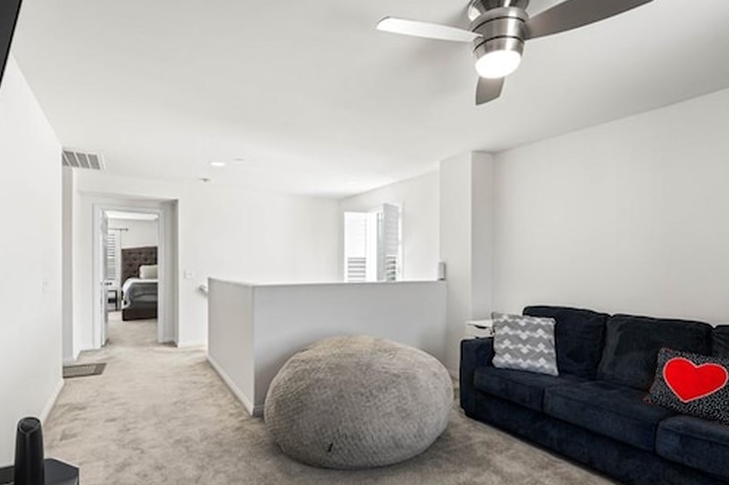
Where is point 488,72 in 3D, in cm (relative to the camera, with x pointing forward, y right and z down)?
(203, 58, -79)

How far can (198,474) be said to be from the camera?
7.80 feet

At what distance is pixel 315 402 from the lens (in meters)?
2.47

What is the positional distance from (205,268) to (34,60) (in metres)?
4.05

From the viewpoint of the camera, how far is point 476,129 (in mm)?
3662

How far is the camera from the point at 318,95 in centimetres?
291

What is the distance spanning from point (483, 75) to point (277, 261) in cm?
518

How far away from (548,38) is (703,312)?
2.13 meters

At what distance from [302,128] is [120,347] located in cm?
433

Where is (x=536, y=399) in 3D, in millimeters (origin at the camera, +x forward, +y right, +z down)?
(2736, 1125, 1030)

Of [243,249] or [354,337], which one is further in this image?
[243,249]

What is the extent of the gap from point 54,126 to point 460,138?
3487 millimetres

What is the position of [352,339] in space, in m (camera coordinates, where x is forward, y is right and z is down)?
(3.20, -0.10, 0.75)

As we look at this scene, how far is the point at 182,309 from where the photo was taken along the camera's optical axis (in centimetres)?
591

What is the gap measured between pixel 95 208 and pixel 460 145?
4918 millimetres

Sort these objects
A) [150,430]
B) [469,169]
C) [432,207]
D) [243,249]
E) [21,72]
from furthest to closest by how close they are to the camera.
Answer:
[243,249] → [432,207] → [469,169] → [150,430] → [21,72]

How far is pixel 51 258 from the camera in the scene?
137 inches

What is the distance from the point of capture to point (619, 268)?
3356mm

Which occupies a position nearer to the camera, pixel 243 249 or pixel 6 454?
pixel 6 454

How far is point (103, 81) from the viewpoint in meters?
2.66

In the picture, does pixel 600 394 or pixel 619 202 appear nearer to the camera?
pixel 600 394

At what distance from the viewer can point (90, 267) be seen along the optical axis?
18.4ft

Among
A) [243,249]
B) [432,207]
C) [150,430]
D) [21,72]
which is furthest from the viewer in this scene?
[243,249]
